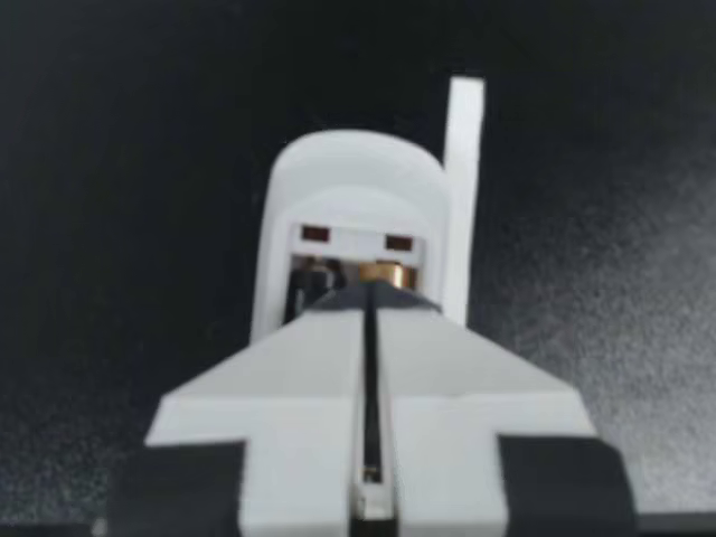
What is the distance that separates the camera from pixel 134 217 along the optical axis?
0.183m

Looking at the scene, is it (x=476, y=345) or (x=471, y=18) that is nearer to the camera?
(x=476, y=345)

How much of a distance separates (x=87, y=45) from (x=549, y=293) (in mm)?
138

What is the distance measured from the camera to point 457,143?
0.622 ft

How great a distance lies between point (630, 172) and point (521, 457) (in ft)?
0.489

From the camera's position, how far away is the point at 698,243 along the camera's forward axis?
0.190 metres

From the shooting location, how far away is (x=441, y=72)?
0.628ft

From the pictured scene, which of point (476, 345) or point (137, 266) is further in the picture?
point (137, 266)

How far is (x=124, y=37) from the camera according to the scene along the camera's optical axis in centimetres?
18.8

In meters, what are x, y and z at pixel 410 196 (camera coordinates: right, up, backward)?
(0.007, 0.016, -0.169)

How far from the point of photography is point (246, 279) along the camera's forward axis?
0.183 m

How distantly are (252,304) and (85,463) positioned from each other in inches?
2.22

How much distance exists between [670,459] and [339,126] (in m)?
0.122

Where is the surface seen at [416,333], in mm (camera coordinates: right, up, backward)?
(5, -9, -88)

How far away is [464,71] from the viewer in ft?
0.629

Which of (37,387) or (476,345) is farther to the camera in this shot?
(37,387)

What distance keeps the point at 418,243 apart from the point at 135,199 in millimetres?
75

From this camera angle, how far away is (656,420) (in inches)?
7.26

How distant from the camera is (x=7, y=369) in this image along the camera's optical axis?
0.178 meters

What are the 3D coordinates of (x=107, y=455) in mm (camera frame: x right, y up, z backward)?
(-67, -47, -177)

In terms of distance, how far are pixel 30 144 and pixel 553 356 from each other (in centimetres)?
14.6
